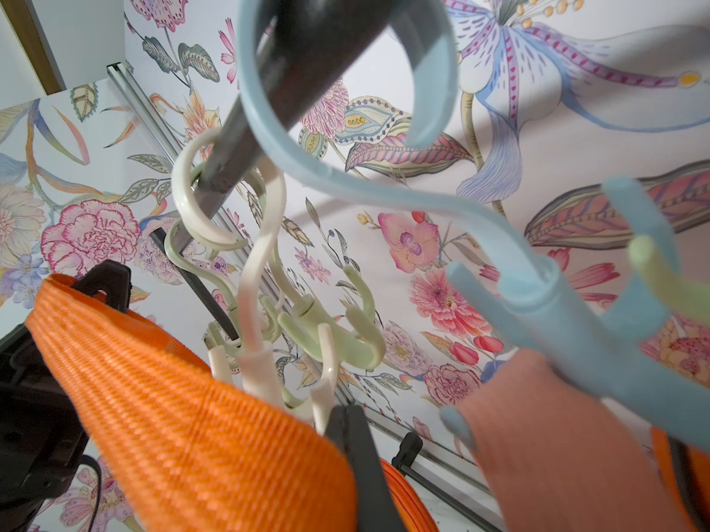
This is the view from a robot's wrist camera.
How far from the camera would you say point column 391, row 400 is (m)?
Looking through the camera, point column 391, row 400 is about 0.683 m away.

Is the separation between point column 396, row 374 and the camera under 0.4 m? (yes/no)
no

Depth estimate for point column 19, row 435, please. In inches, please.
The depth of point column 19, row 435 is 5.8 in.

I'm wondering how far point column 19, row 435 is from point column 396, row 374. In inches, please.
A string stretched from point column 396, row 374 to point column 19, row 435 would measure 20.6 in.

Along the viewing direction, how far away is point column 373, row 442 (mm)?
The depth of point column 373, row 442 is 78 mm.

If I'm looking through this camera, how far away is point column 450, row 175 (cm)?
The camera is separated from point column 450, row 175 by 28.2 cm.

